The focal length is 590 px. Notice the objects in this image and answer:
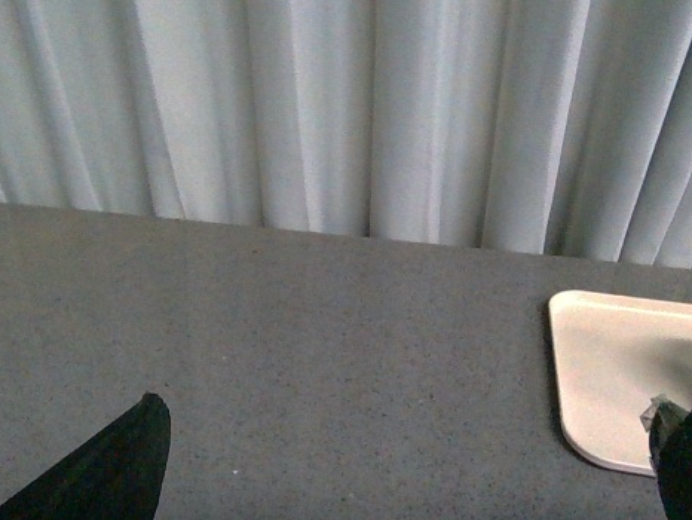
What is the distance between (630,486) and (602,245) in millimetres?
338

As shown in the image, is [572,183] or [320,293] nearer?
[320,293]

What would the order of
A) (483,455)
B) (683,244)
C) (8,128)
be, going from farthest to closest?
1. (8,128)
2. (683,244)
3. (483,455)

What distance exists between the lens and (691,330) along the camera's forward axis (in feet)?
1.759

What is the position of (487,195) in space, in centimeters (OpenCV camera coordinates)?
(16.3, -7.4, 68.3)

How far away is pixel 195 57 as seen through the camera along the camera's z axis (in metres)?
0.641

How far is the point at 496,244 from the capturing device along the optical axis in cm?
68.6

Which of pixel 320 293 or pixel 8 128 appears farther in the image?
pixel 8 128

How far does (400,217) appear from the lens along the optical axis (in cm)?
68.3

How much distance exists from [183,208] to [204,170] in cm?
5.6

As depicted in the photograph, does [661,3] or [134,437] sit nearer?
[134,437]

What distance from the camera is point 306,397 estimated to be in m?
0.452

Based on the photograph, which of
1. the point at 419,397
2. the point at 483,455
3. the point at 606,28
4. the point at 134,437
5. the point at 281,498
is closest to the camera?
the point at 134,437

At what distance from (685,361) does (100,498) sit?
53.3 cm

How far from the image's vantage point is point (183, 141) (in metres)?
0.670

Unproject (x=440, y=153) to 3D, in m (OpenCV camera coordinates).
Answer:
(0.102, -0.114, 0.648)

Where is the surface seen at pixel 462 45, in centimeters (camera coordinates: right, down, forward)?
(11.7, -21.5, 60.5)

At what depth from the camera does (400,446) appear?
16.05 inches

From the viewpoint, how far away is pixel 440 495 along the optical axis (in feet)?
1.214

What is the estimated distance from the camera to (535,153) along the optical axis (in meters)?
0.610

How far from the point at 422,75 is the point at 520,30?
0.099m

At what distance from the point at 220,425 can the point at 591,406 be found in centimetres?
28.0

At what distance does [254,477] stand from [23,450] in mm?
163
